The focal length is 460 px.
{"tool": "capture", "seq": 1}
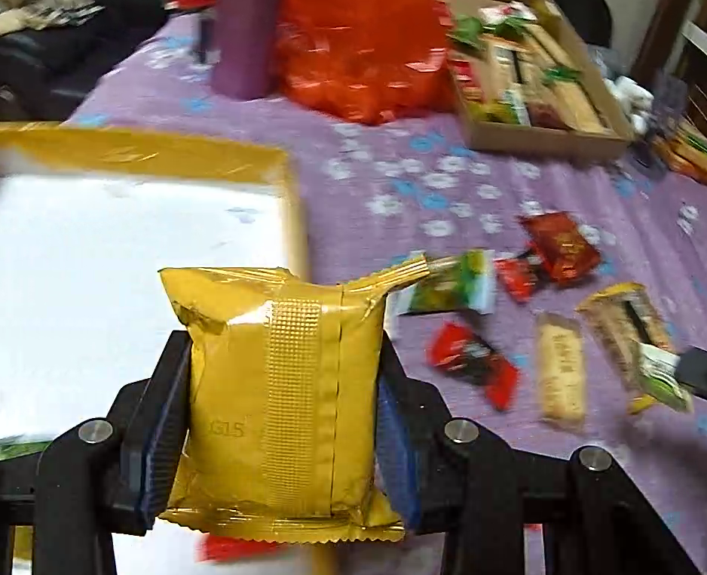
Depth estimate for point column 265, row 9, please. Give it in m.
0.346 m.
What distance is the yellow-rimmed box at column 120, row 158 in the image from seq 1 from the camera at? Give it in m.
0.281 m.
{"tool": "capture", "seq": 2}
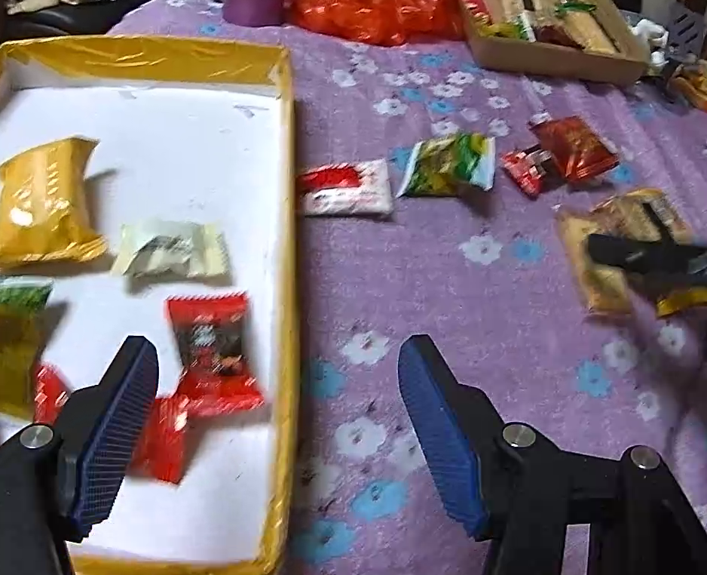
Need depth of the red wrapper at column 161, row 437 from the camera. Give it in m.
0.158 m.
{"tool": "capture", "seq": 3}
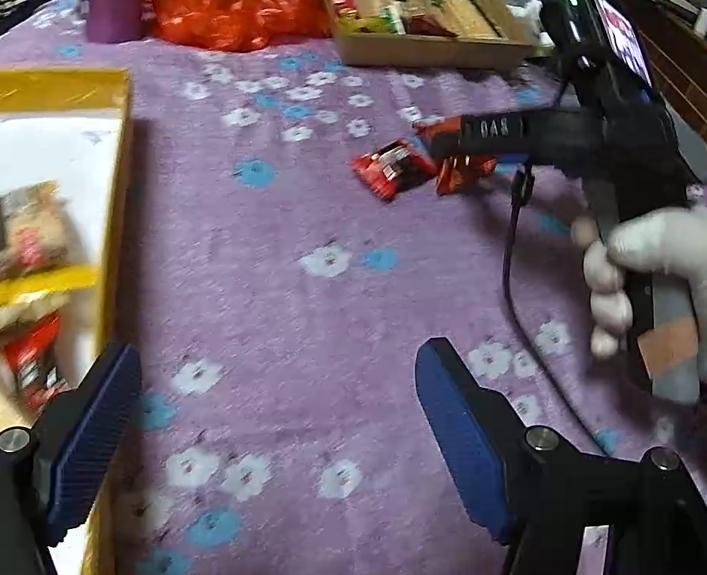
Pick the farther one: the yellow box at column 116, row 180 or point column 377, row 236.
Point column 377, row 236.
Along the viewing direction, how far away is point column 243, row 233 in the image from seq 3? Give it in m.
0.258 m.
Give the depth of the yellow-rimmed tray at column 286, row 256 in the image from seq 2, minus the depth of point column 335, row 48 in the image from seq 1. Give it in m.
-0.201 m.
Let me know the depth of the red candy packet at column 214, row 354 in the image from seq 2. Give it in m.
0.179 m.
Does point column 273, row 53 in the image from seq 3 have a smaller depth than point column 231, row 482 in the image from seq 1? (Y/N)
N.
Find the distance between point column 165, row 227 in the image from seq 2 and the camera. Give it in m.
0.204 m.
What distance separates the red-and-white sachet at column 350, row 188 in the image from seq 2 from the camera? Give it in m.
0.257 m.
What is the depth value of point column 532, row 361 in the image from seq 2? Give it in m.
0.224 m.
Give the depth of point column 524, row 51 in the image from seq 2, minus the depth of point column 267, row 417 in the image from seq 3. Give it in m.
0.176 m.
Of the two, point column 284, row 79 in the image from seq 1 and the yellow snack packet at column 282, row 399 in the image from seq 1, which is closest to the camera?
The yellow snack packet at column 282, row 399 in the image from seq 1.
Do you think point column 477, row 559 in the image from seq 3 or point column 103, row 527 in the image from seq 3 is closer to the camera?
Point column 103, row 527 in the image from seq 3.
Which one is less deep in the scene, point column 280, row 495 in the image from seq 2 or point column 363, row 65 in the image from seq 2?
Point column 280, row 495 in the image from seq 2.
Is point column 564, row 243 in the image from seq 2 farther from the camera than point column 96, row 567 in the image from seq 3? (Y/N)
Y.
